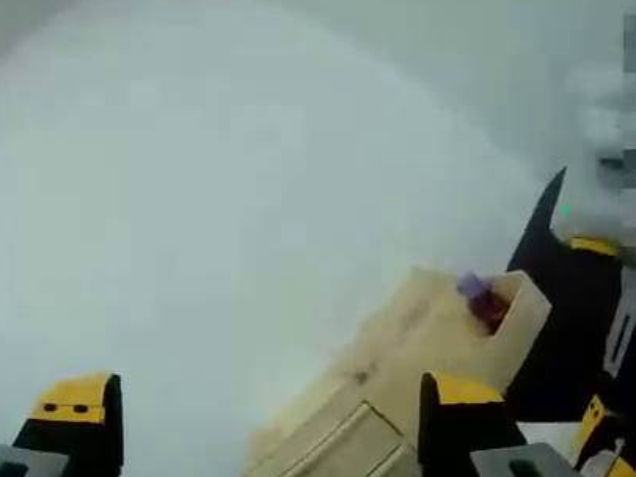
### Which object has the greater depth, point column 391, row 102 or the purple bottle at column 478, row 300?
point column 391, row 102

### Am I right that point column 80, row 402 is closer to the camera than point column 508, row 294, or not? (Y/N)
Y

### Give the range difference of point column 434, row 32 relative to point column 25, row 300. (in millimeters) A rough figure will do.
103 millimeters

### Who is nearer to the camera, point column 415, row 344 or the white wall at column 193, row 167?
point column 415, row 344

